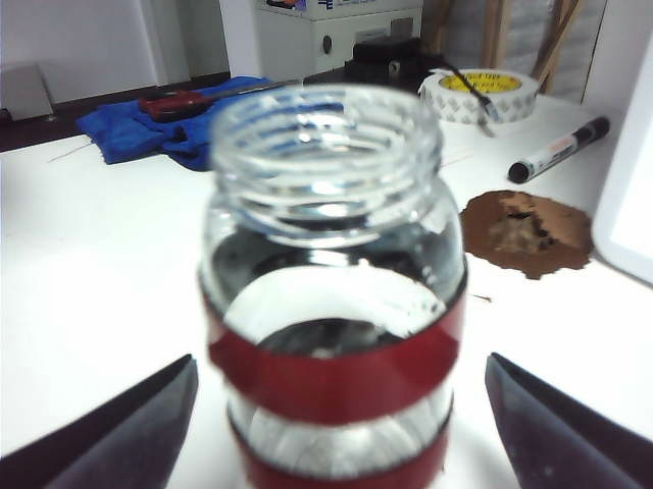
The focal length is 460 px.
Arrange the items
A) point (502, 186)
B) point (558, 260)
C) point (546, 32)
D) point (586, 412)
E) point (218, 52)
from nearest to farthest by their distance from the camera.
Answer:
point (586, 412), point (558, 260), point (502, 186), point (546, 32), point (218, 52)

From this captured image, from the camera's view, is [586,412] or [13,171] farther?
[13,171]

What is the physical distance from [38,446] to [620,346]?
22.2cm

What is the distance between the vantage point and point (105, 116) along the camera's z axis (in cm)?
46.1

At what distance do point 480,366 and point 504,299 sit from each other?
5.0 cm

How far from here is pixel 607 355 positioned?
0.674 feet

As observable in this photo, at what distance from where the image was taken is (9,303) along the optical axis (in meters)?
0.253

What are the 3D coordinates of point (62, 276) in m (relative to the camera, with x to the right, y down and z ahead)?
(-0.156, 0.019, 0.271)

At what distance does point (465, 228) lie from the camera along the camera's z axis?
0.971ft

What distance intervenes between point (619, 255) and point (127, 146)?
383 millimetres

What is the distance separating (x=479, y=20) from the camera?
192.1 centimetres

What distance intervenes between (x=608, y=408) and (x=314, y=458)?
13.9 centimetres

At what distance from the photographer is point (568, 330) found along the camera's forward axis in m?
0.218

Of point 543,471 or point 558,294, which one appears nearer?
point 543,471

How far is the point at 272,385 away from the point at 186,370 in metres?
0.026

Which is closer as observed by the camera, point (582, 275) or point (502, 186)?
point (582, 275)

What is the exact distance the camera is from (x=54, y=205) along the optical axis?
34.9 centimetres

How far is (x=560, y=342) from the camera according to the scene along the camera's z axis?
0.696 feet

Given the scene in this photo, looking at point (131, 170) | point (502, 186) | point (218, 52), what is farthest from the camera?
point (218, 52)

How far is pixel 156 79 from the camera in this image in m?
3.140

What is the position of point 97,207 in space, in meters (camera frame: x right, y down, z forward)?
(-0.172, -0.027, 0.342)

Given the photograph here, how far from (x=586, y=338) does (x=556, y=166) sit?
19.6 cm

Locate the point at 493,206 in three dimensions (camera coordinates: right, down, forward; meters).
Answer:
(0.111, -0.026, 0.320)
